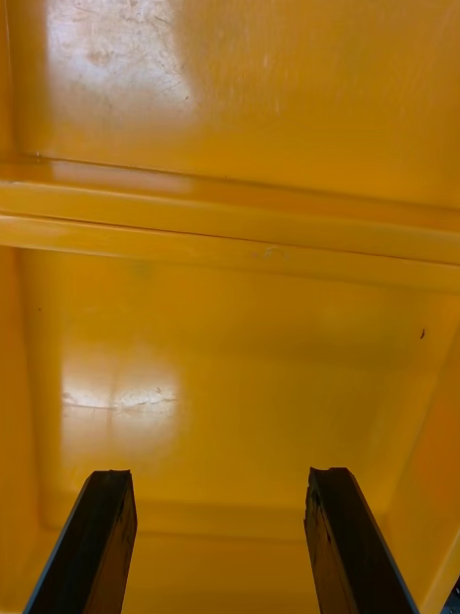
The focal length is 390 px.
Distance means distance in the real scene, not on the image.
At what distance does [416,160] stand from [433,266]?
0.081 m

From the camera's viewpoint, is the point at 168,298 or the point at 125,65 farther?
the point at 168,298

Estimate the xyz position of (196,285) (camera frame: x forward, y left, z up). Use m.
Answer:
(0.256, 0.022, 0.014)

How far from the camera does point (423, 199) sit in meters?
0.239

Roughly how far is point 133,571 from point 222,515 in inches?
3.40

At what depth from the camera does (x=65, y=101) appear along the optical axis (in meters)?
0.211

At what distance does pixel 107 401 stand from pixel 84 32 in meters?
0.234

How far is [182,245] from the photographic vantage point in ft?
0.590

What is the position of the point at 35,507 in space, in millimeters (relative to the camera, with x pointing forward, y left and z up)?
(321, 162, -166)

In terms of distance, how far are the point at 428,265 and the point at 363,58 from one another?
0.119 meters

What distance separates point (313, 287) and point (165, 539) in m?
0.259

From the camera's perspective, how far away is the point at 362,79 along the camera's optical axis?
212 millimetres

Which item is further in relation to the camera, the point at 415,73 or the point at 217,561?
the point at 217,561

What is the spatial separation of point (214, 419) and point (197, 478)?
2.46 inches

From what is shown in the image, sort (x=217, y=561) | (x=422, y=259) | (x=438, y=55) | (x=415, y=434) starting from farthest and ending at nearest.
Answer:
(x=217, y=561) → (x=415, y=434) → (x=438, y=55) → (x=422, y=259)

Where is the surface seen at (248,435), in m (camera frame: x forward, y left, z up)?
(0.307, -0.014, -0.101)

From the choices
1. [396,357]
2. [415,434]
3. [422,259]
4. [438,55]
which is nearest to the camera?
[422,259]

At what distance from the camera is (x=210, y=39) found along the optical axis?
0.202 m

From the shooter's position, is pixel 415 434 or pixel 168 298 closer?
pixel 168 298

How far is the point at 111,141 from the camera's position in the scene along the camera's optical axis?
0.220 metres

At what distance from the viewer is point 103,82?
20.8cm

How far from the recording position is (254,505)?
33.7cm

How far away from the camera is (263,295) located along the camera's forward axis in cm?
26.0
